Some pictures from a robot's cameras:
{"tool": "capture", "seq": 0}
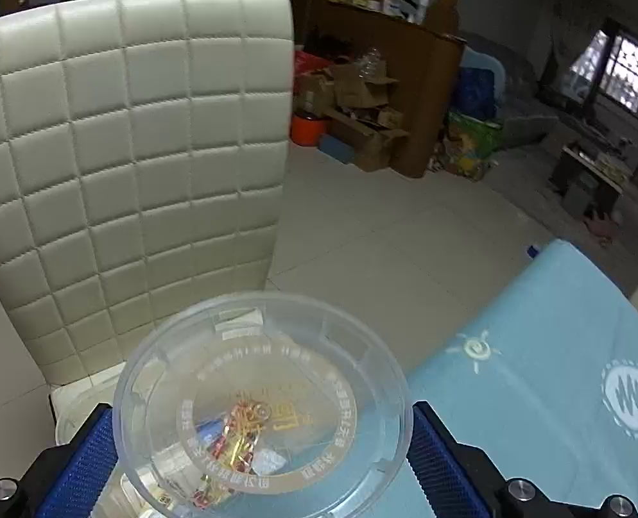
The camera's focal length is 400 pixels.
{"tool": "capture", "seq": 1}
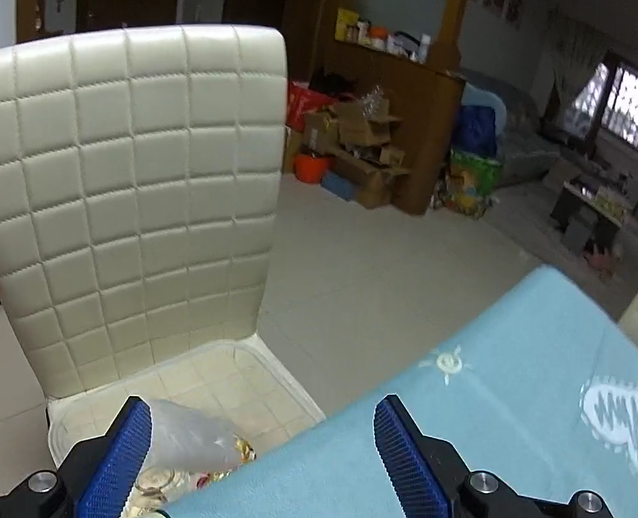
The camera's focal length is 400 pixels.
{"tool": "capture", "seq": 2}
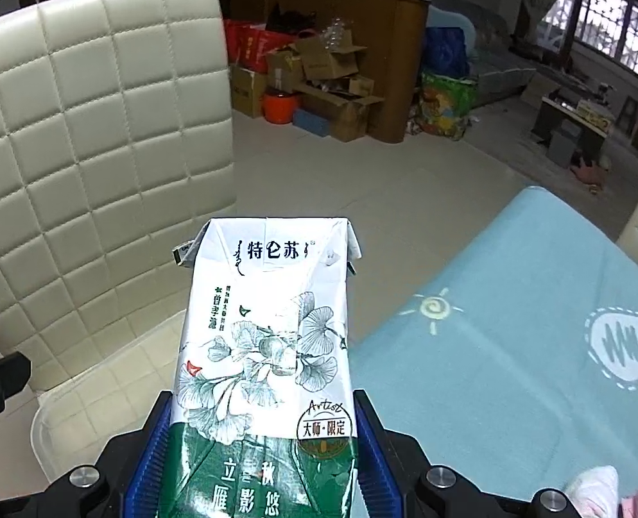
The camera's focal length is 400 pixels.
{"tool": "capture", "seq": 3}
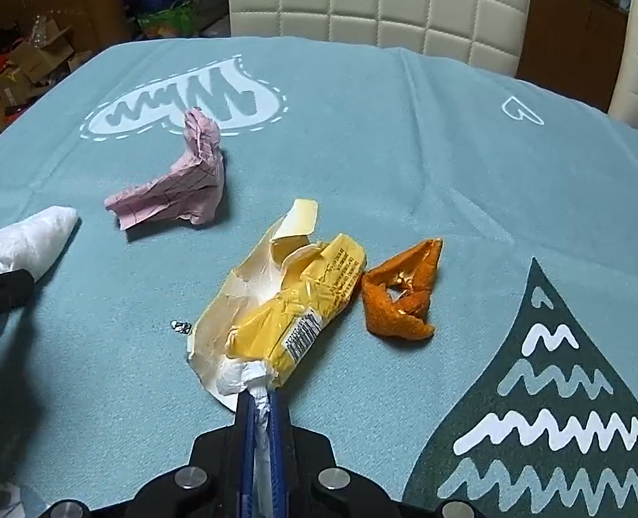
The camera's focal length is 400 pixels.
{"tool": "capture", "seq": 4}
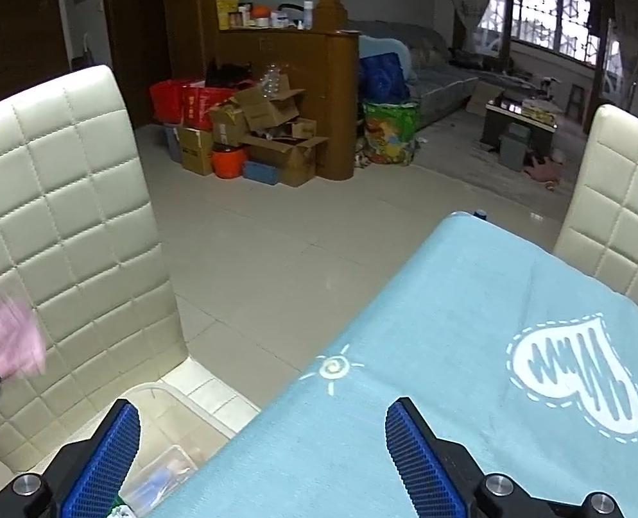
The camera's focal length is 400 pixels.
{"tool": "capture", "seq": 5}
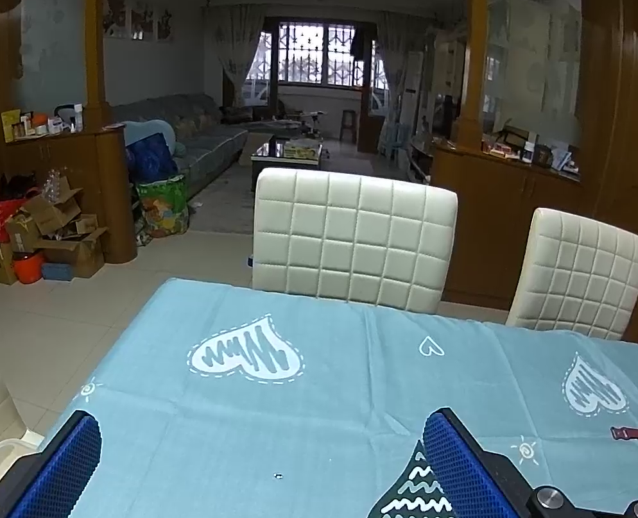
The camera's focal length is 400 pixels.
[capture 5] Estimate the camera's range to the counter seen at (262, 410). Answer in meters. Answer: 0.469 m
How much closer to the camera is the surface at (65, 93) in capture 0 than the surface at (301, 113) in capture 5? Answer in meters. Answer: 5.355 m
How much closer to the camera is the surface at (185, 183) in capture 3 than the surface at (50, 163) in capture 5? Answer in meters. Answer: 1.800 m
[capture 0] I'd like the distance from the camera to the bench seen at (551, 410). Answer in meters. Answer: 0.261 m
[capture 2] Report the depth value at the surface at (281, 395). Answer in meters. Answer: 0.098 m
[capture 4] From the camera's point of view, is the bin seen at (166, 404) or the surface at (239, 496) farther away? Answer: the bin seen at (166, 404)
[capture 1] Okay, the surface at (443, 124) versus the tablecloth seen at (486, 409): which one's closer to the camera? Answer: the tablecloth seen at (486, 409)
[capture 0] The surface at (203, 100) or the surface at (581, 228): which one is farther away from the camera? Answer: the surface at (581, 228)
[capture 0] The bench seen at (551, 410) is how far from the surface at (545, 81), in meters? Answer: 5.893 m
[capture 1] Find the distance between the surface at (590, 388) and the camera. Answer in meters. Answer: 0.320 m
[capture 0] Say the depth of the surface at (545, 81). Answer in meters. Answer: 4.528 m
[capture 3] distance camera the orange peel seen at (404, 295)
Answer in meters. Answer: 0.162 m
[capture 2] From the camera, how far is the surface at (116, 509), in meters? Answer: 0.056 m
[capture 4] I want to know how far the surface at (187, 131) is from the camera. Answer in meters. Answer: 2.231 m
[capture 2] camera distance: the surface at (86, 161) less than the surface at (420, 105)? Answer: yes
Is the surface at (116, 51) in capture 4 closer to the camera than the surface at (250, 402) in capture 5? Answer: no
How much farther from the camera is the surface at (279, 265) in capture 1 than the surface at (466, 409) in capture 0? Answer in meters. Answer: 1.398 m
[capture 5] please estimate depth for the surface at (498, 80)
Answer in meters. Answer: 2.020 m
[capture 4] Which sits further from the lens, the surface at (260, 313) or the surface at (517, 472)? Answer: the surface at (260, 313)
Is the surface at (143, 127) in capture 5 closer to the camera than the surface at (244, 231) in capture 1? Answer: no
